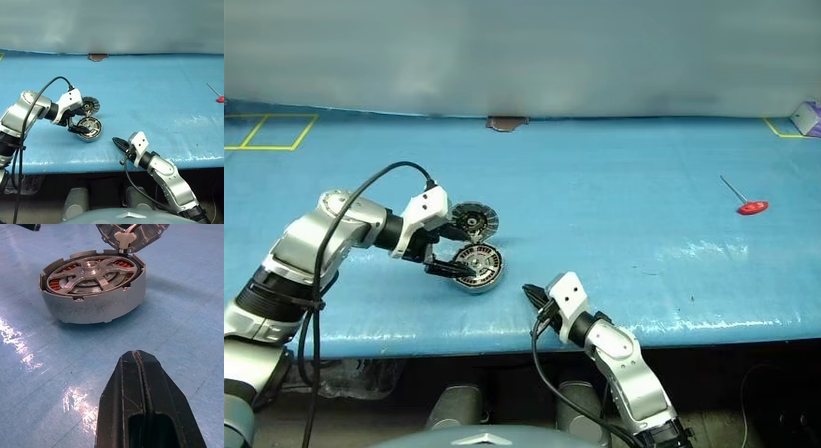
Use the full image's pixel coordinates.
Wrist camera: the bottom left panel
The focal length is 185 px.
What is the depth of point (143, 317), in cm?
16.5
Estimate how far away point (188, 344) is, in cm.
13.7
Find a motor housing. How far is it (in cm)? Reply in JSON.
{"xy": [97, 308], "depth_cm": 13.6}
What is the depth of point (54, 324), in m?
0.17
